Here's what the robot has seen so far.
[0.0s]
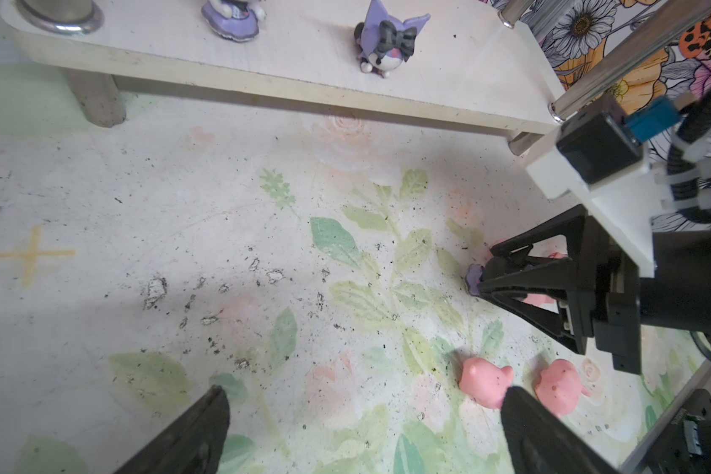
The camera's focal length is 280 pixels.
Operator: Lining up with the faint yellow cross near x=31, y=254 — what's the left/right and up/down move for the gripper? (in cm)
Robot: left 17.9 cm, up 1.5 cm
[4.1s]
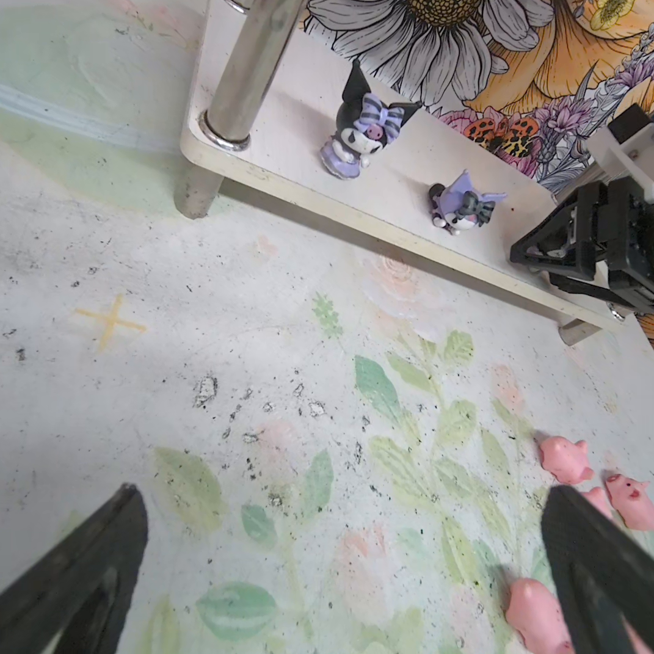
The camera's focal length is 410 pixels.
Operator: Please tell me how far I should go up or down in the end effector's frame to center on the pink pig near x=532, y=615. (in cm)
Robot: down 19.3 cm
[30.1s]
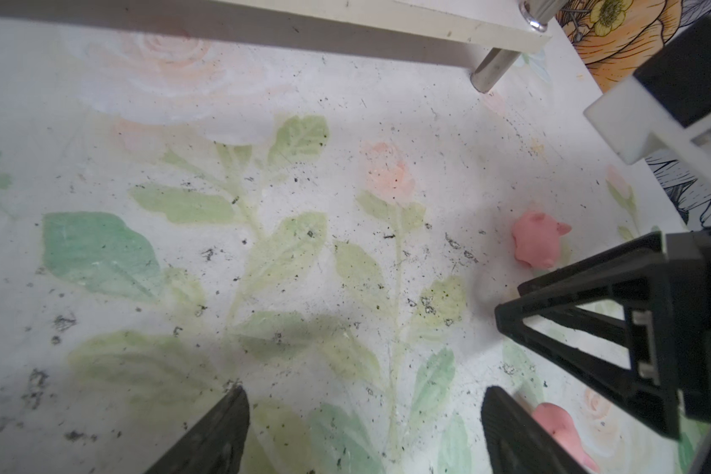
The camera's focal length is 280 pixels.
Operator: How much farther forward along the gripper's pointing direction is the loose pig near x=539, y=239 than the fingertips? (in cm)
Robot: 14.0 cm
